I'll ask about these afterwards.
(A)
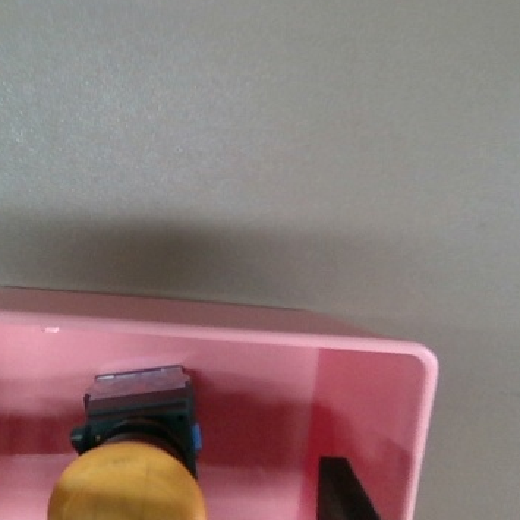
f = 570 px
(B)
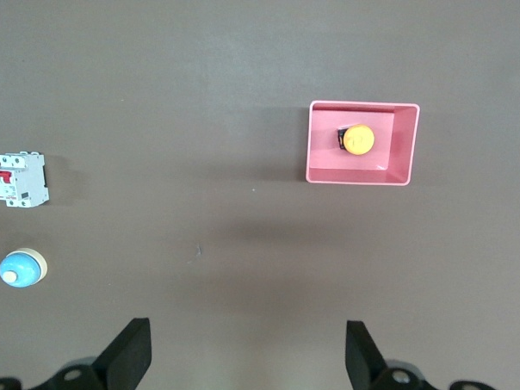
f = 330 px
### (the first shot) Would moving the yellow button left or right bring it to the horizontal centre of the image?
right

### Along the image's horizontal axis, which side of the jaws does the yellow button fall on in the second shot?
right

